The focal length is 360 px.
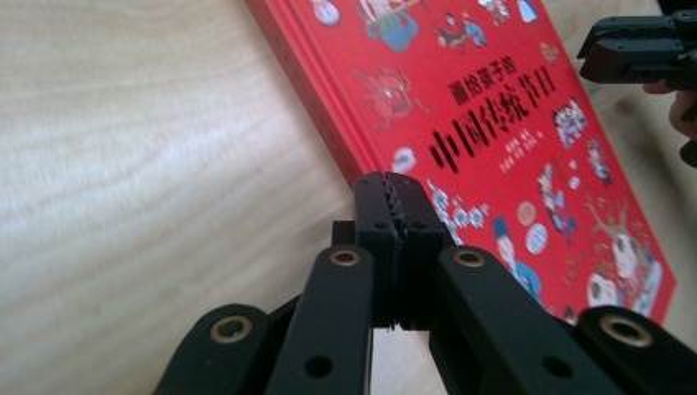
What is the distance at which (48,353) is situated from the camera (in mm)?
77

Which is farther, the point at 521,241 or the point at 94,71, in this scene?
the point at 521,241

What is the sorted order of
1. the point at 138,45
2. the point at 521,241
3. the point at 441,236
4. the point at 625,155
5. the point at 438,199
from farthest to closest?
the point at 625,155 > the point at 521,241 > the point at 438,199 > the point at 138,45 > the point at 441,236

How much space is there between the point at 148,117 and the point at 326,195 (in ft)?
0.186

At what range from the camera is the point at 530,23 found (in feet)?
0.639

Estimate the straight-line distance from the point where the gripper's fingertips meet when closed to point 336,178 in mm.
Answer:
18

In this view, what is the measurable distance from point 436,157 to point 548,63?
121 millimetres

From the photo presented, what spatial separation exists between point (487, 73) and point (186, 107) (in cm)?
13.1

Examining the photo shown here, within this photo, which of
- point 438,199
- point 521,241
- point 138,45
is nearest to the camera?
point 138,45

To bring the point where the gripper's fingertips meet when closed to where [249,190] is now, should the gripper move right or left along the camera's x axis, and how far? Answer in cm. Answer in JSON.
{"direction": "left", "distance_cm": 4.0}

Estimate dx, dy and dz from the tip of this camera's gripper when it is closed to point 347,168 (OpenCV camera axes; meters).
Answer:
(-0.010, -0.011, 0.002)

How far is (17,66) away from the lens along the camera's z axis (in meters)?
0.084

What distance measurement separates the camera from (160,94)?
0.100 m

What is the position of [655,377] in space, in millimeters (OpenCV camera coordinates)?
(42, 25, 49)

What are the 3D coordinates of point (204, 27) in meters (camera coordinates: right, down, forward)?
(-0.045, -0.053, 0.110)

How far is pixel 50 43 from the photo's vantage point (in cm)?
8.9

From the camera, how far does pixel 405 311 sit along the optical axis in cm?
7.5

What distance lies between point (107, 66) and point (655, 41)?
257 mm

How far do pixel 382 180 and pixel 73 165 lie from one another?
0.249 feet

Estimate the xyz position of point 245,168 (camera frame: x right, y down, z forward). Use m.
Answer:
(-0.031, -0.009, 0.108)

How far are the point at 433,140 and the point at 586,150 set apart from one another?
12.4 cm

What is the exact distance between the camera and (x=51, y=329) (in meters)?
0.078

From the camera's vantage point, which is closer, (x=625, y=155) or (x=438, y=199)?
(x=438, y=199)

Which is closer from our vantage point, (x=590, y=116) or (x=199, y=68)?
(x=199, y=68)

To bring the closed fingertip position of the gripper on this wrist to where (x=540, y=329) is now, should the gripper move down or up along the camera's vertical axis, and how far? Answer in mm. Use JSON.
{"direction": "down", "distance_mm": 18}

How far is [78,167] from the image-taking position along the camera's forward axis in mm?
87

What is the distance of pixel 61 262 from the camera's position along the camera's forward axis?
8.1 cm
